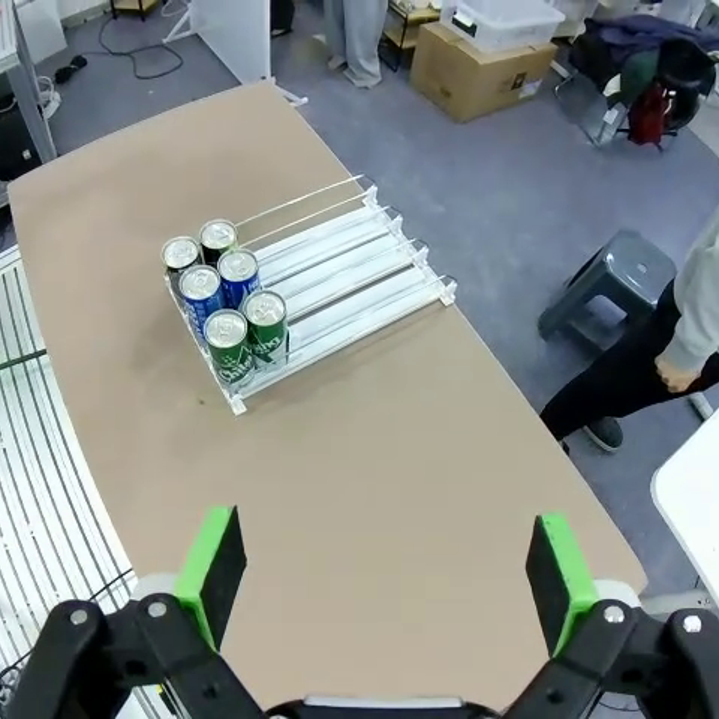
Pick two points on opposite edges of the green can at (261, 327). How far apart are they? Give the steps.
Actual size ≈ 4.9 cm
Endpoints: (248, 331), (286, 322)
Size in the image = √((286 − 248)² + (331 − 322)²) = 39 px
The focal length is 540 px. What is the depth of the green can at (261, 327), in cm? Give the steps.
Distance from the camera = focal length × actual size ÷ size in the image = 540 × 4.9 ÷ 39 = 67.8 cm
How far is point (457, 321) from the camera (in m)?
0.824
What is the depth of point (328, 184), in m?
0.912
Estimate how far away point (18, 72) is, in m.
1.317
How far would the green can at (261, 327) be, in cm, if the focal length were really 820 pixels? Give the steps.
Distance from the camera = focal length × actual size ÷ size in the image = 820 × 4.9 ÷ 39 = 103.0 cm
